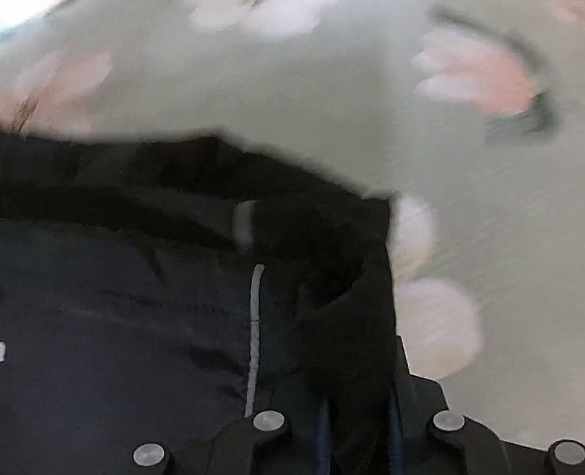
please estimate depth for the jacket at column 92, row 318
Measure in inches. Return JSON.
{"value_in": 8.9}

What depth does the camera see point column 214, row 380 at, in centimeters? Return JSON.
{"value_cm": 20.8}

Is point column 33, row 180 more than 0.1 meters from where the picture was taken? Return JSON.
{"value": true}

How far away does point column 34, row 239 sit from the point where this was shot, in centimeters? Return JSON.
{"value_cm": 23.8}

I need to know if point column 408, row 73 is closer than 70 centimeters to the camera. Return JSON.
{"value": true}

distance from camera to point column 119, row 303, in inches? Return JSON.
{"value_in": 8.8}

